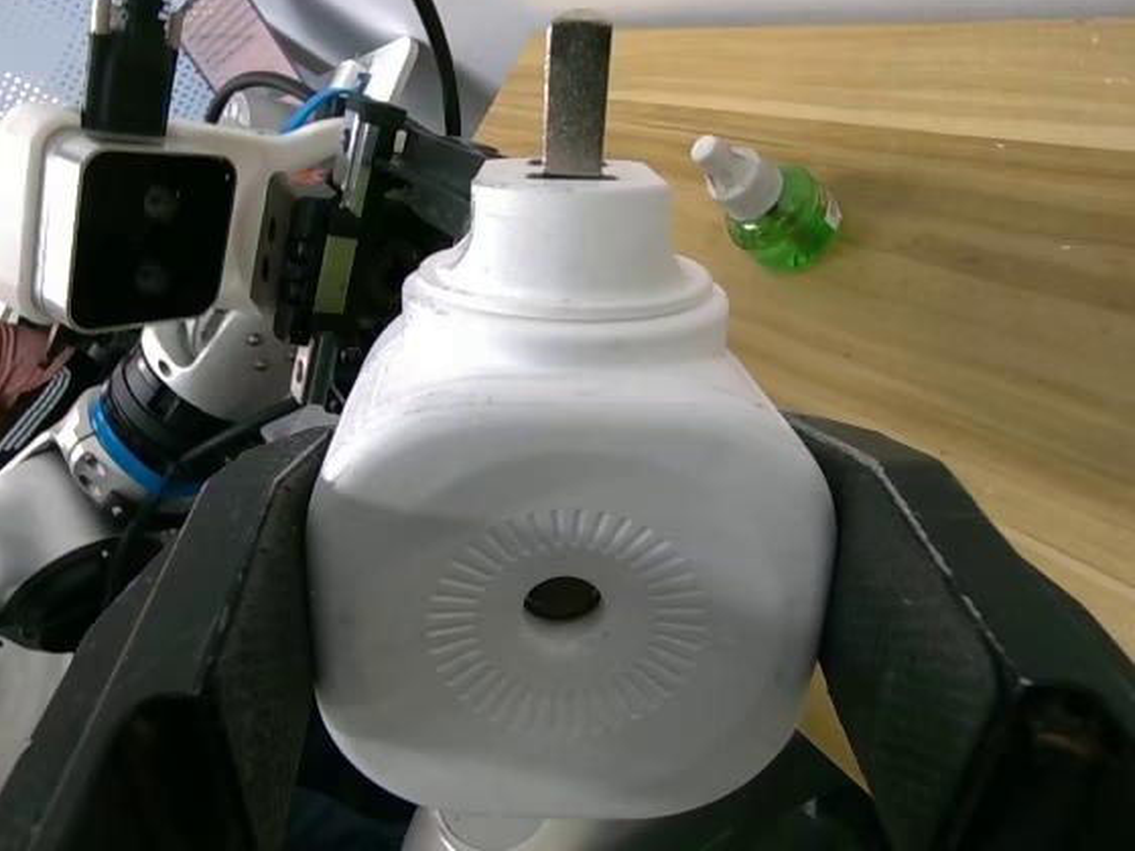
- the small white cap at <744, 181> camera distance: 344 mm.
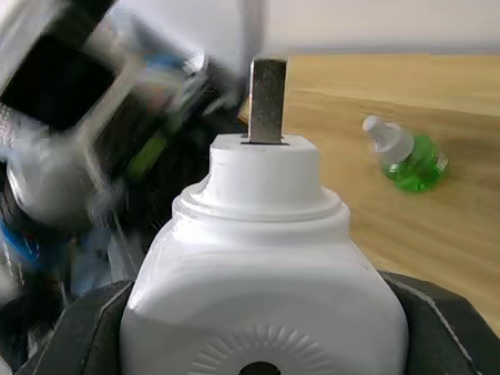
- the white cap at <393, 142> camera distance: 333 mm.
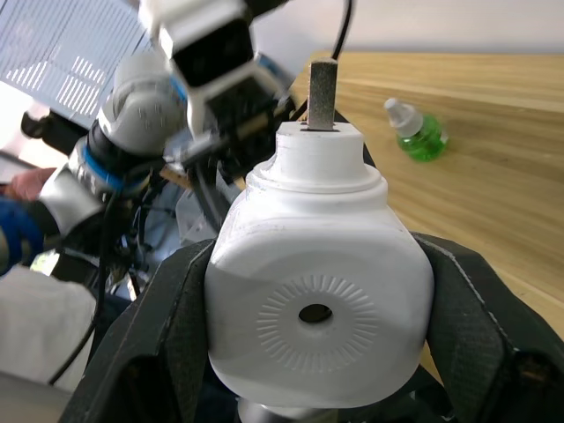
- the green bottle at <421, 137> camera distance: 349 mm.
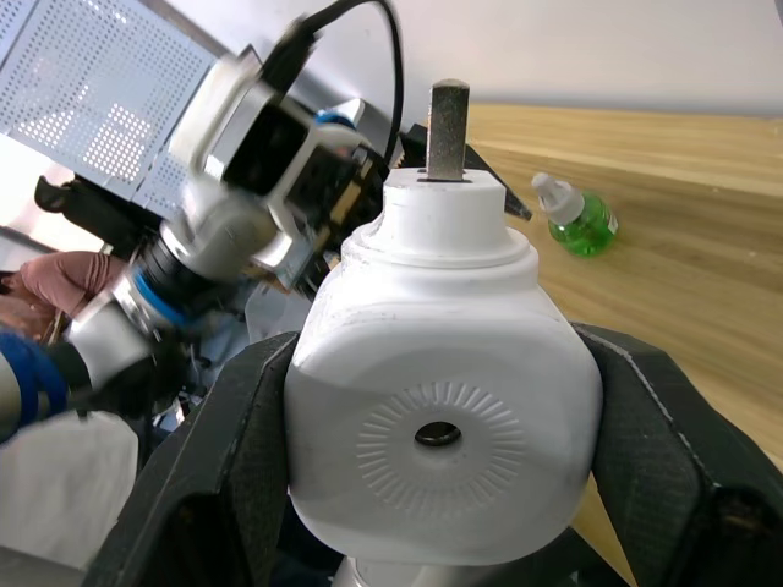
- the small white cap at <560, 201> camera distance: 346 mm.
